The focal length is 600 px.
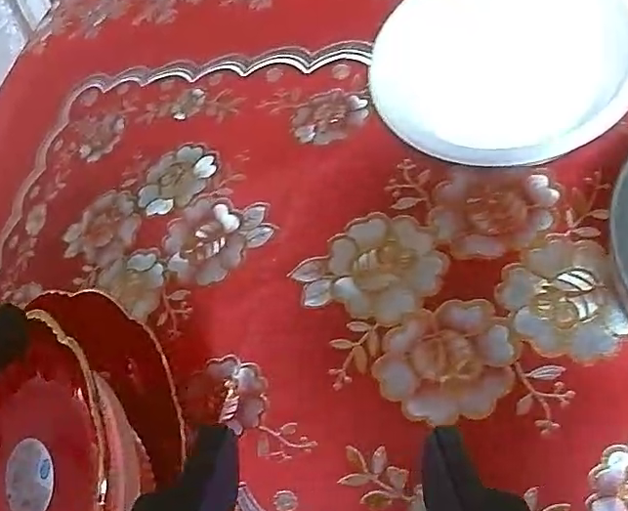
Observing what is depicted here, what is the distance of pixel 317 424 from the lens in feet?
0.88

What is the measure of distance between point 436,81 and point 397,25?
35 millimetres

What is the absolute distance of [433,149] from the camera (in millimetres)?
248

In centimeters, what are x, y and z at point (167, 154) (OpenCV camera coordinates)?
(-9.8, -6.8, 39.3)

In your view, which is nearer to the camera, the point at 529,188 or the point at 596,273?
the point at 596,273

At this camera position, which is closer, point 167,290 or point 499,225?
point 499,225

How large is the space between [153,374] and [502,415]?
0.501 feet

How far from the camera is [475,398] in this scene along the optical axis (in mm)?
240

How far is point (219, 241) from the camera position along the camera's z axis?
34.0cm

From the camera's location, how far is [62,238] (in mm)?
414

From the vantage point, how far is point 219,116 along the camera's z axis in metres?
0.39

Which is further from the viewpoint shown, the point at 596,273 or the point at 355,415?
the point at 355,415

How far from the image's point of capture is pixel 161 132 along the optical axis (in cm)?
40.8

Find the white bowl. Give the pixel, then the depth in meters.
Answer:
(509, 58), 0.287 meters

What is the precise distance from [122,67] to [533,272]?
14.94 inches

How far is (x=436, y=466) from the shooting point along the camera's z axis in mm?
109

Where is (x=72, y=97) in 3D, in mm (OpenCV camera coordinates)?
(-215, -143, 494)

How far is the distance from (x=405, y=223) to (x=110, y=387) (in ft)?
0.53
